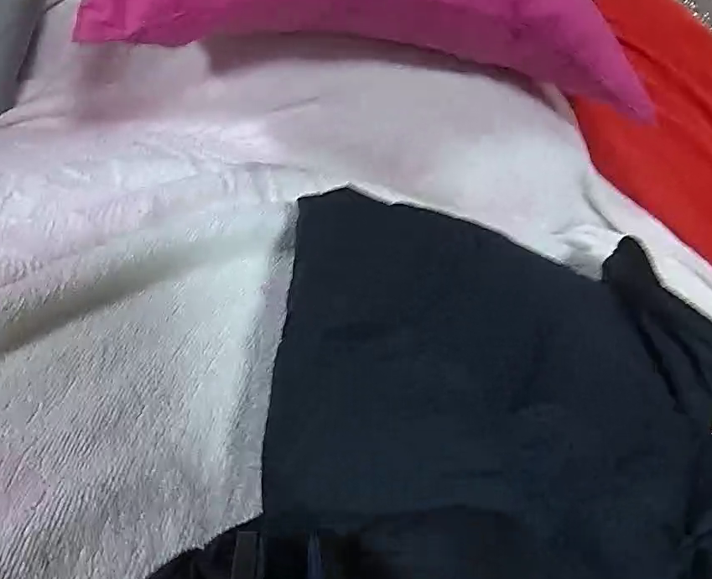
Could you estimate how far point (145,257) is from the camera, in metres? approx. 0.195 m
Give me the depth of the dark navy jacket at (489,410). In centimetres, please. approx. 14.7 cm
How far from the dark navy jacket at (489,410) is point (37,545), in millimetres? approx. 139 mm
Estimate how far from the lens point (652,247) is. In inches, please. approx. 16.7 in
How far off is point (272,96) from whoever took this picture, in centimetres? approx. 31.7 cm
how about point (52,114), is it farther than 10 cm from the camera yes
